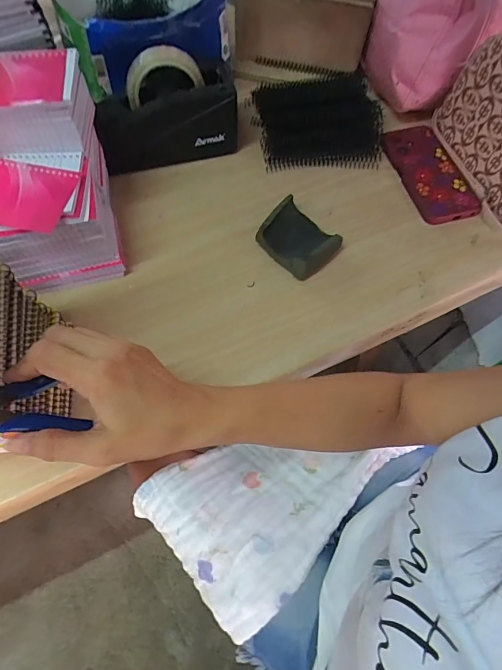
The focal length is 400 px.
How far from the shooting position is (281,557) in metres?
0.491

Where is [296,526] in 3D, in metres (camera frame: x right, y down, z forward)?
(0.059, 0.249, 0.515)

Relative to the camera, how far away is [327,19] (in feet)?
2.051

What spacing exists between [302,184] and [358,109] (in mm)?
171

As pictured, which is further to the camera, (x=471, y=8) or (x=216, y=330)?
(x=471, y=8)

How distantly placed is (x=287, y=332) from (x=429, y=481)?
233 millimetres

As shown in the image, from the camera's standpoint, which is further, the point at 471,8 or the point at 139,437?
the point at 471,8

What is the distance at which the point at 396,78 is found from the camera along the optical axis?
0.605 m

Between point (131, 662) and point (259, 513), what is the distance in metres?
0.903

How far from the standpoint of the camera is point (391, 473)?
521 mm

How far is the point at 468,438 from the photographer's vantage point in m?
0.278

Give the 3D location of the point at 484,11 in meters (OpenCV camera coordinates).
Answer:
(0.306, -0.423, 0.520)

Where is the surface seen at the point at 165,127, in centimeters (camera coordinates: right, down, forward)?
(-11.5, -27.6, 52.7)

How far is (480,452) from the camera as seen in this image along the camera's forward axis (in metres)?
0.262

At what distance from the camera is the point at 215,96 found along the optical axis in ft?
1.655

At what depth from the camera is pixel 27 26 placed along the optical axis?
510mm

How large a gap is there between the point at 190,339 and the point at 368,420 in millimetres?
211

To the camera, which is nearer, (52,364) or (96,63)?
(52,364)

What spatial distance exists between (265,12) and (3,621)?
156.3cm

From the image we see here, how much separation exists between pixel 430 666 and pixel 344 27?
0.809m

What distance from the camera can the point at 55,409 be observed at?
0.281 meters

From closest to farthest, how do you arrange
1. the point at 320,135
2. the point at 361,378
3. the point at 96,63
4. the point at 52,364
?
1. the point at 52,364
2. the point at 361,378
3. the point at 96,63
4. the point at 320,135

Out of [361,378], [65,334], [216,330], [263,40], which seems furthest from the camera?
[263,40]
